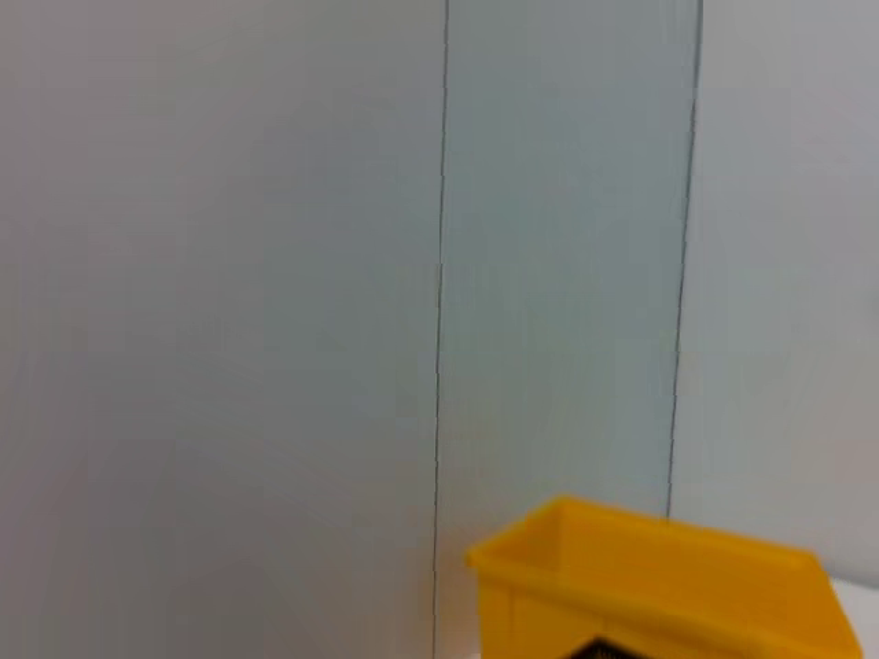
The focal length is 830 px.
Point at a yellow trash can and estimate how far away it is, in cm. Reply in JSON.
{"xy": [659, 584], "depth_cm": 60.6}
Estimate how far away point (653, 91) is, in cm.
78.6
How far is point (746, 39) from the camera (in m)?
0.83
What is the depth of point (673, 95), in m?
0.82
